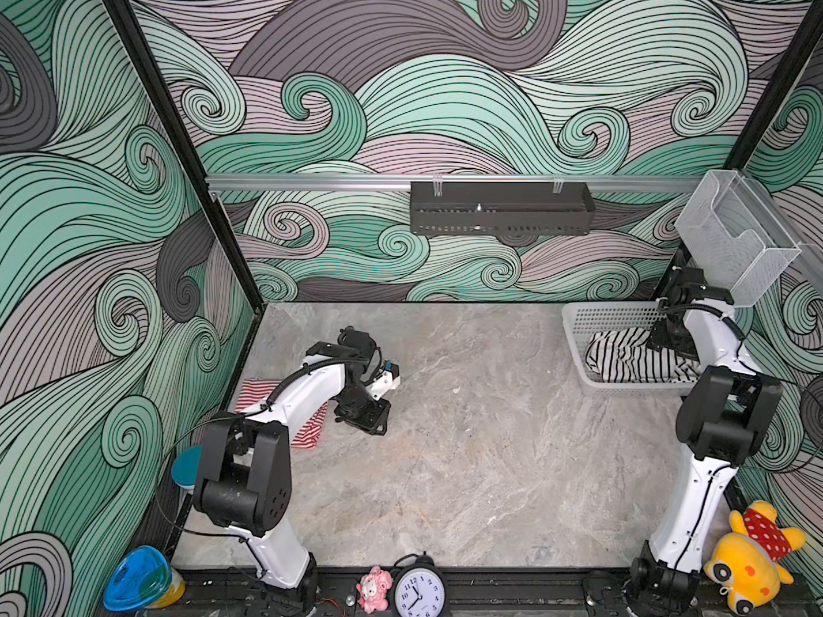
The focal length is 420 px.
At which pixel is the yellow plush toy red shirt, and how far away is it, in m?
(746, 562), 0.724 m
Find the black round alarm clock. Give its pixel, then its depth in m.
(419, 587), 0.743 m
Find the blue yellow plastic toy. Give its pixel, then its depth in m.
(142, 577), 0.687 m
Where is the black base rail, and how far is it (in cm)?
(519, 597), 76.0 cm
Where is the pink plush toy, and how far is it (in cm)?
(374, 594), 72.2 cm
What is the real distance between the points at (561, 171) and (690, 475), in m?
0.688
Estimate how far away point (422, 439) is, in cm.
95.9
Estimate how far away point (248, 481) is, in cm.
46.9
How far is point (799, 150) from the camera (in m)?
0.787
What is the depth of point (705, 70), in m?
0.803
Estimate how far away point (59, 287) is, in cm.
62.0
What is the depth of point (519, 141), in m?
0.912
